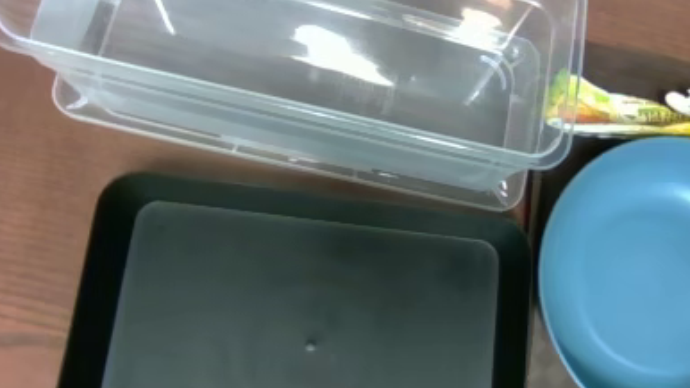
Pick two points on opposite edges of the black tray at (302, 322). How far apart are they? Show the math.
Physical size: about 28.6 cm
Edge pixels: (72, 328), (523, 384)
Size in the image = sqrt((523 - 72)^2 + (384 - 328)^2) = 454 px
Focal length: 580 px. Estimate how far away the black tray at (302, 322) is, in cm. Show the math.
Distance from the camera = focal length * physical size / size in the image = 580 * 28.6 / 454 = 36.5 cm
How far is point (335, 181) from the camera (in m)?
0.405
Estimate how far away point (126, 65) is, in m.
0.297
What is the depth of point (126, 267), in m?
0.372
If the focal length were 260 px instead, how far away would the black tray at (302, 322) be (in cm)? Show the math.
Distance from the camera = focal length * physical size / size in the image = 260 * 28.6 / 454 = 16.4 cm
